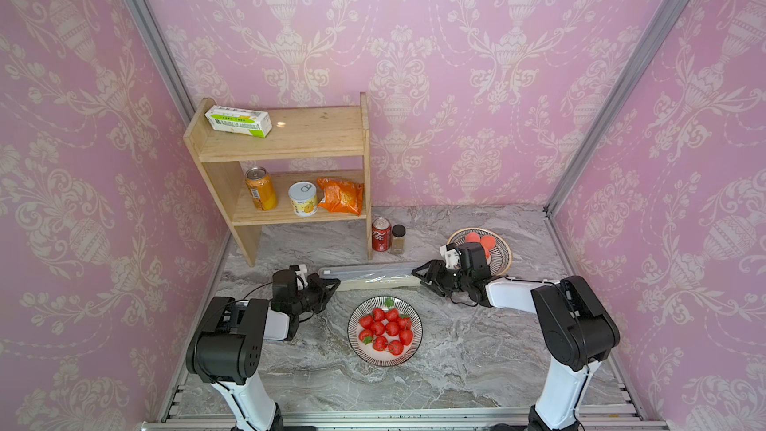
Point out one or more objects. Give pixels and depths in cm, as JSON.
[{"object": "striped plate of strawberries", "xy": [367, 353], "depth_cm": 87.2}, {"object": "red strawberries pile", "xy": [391, 330], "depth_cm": 89.3}, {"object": "orange drink can", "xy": [262, 186], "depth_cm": 85.2}, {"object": "orange snack bag", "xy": [339, 196], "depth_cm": 90.0}, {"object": "wooden two-tier shelf", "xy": [219, 160], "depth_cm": 74.2}, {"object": "white yellow cup container", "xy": [304, 197], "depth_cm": 88.0}]
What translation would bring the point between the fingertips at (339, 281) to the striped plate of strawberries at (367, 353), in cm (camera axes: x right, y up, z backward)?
8.6, -18.0, 8.9
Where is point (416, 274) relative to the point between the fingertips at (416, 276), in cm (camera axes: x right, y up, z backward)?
-0.5, 1.2, 3.8
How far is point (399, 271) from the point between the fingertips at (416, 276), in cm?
5.5
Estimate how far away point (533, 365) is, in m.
0.870
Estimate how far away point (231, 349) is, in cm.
49.0
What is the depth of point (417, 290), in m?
1.013
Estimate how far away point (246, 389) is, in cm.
54.2
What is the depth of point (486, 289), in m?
0.735
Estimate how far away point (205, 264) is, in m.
1.078
